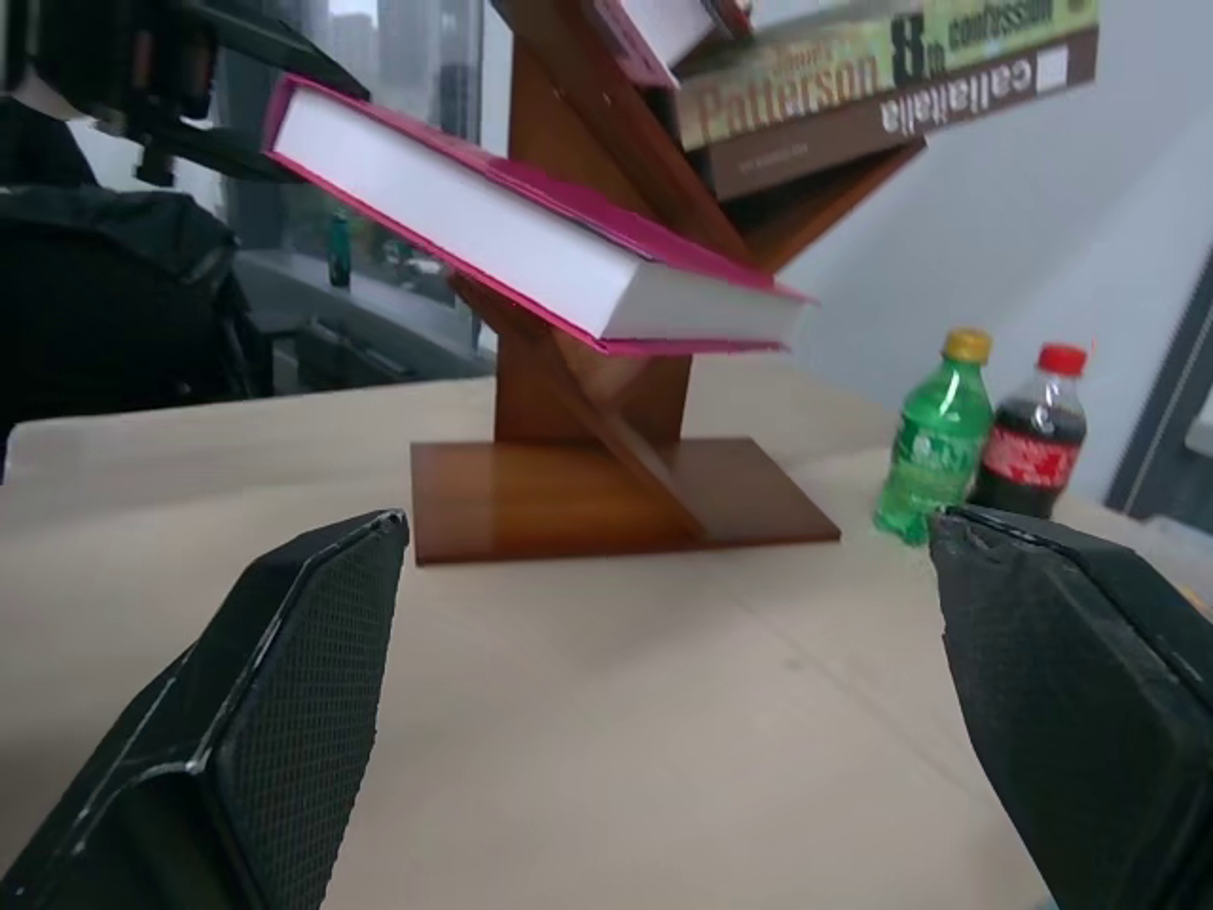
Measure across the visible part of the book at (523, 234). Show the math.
Physical size ≈ 27.1 cm
Edge pixels: (270, 112), (761, 350)
Size in pixels = √((761 - 270)² + (350 - 112)²) = 546 px
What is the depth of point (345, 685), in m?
0.08
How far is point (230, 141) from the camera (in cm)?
33.5
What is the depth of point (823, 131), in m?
0.40
